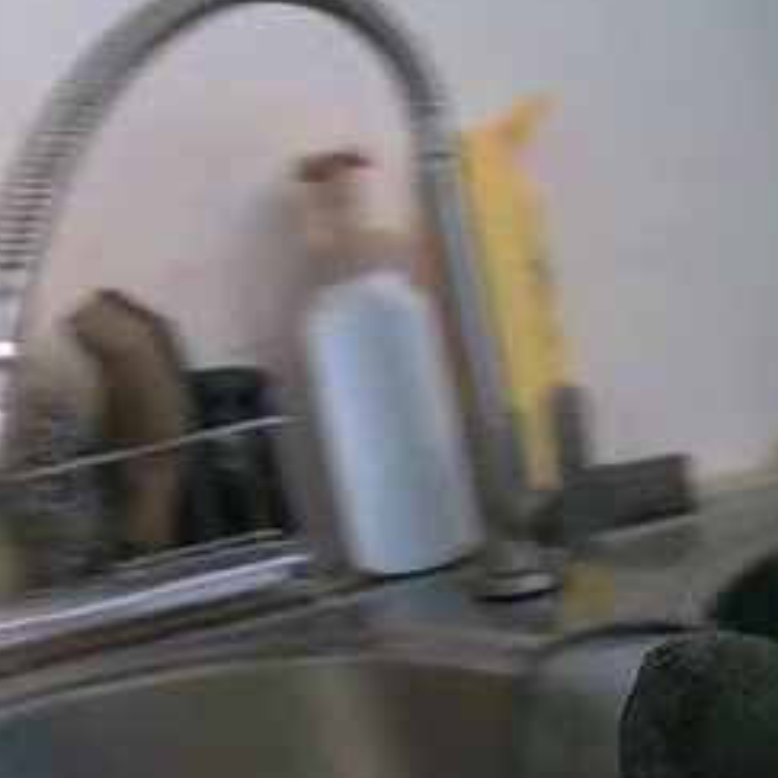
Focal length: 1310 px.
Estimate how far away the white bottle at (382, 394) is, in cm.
58.5
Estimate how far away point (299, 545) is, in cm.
58.5
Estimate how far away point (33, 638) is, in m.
0.573
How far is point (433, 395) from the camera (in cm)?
57.7
